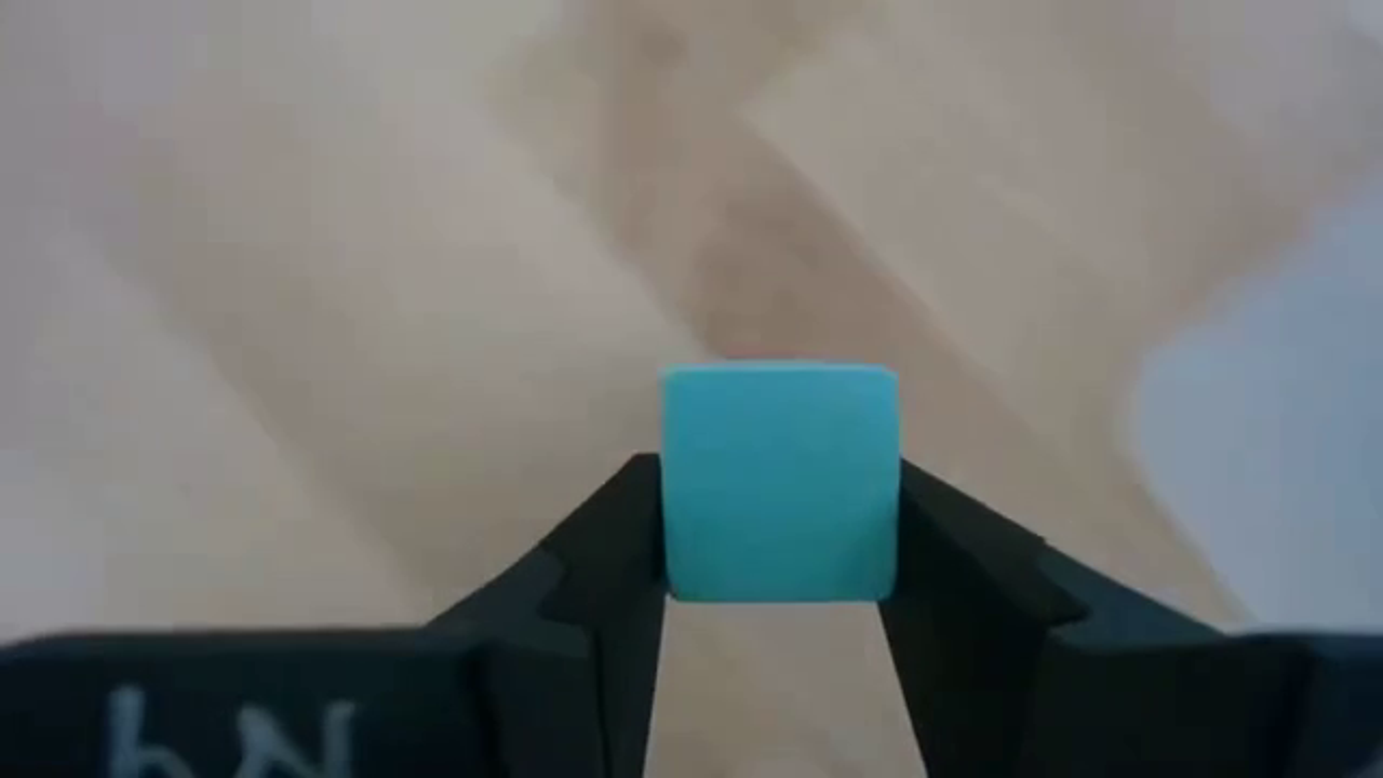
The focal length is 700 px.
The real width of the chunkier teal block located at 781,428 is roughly 3 cm.
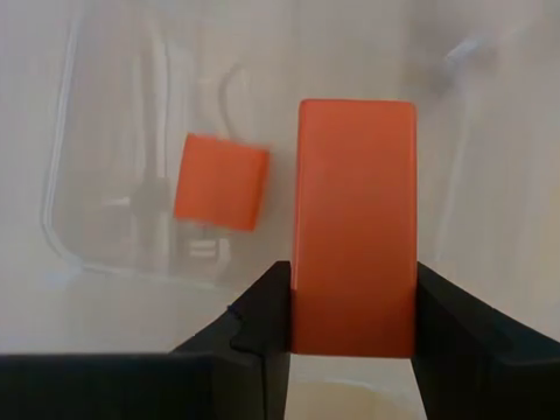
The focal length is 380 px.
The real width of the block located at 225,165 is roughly 3 cm.
